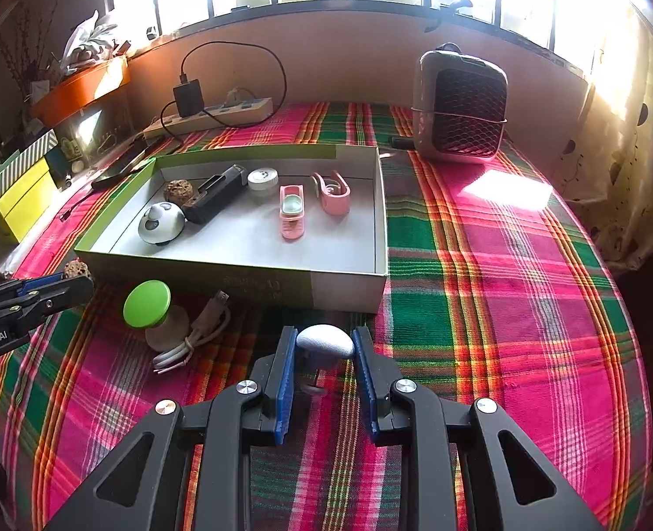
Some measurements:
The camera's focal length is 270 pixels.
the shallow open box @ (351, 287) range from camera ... 5 inches
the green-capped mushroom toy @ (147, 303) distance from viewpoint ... 5 inches
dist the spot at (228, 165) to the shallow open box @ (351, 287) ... 8 inches
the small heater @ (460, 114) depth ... 9 inches
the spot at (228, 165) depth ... 10 inches
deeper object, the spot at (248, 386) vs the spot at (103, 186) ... the spot at (103, 186)
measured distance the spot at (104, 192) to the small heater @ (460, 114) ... 18 inches
